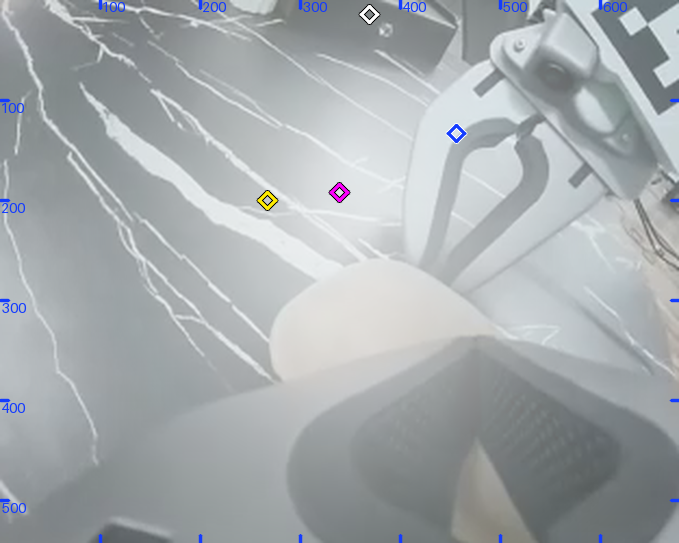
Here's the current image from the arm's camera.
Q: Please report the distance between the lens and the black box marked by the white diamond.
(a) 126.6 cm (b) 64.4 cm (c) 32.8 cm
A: (c)
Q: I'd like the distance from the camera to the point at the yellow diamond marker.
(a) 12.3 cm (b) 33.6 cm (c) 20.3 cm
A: (c)
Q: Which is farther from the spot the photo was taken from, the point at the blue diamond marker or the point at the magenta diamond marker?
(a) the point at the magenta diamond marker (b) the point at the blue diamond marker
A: (a)
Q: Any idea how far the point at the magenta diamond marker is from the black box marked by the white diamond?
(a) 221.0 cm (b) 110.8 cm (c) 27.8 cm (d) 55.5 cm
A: (c)
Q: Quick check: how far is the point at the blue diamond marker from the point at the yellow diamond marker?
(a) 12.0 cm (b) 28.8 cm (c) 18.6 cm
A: (a)
